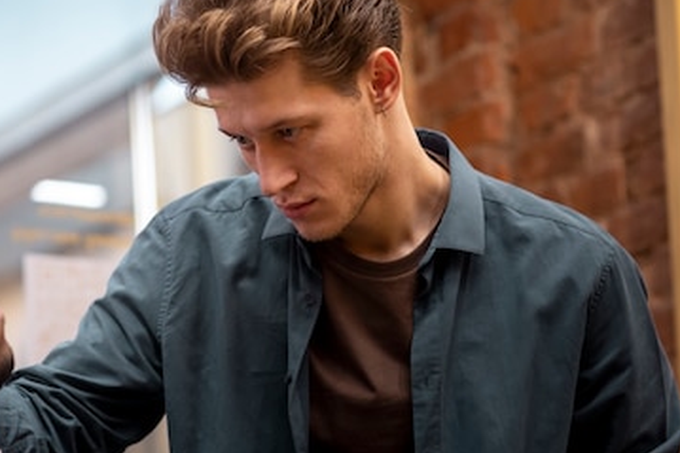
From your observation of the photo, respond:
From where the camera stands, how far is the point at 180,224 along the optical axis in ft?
5.81

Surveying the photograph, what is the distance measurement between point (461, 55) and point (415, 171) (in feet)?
4.40

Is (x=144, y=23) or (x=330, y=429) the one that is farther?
(x=144, y=23)

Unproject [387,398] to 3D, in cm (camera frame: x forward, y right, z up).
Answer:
(164, 5, -19)

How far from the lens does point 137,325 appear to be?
1716 mm

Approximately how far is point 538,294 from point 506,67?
1408 mm

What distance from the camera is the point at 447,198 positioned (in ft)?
5.78

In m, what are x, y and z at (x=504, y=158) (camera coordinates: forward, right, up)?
(3.00, 0.33, 0.13)

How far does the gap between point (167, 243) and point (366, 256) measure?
9.3 inches

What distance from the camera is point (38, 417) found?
158 centimetres

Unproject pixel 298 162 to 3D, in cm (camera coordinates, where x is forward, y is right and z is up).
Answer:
(164, -5, 7)

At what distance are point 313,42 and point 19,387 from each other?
1.61ft

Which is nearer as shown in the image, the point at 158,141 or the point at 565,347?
the point at 565,347

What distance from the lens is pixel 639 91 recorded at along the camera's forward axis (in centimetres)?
276

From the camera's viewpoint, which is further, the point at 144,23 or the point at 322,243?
the point at 144,23

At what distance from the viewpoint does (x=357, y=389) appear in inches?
65.4

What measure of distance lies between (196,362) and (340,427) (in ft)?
0.62

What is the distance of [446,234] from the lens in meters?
1.70

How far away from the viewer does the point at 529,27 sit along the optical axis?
3015 millimetres

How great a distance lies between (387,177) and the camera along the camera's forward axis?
172 cm

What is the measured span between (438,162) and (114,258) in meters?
0.97
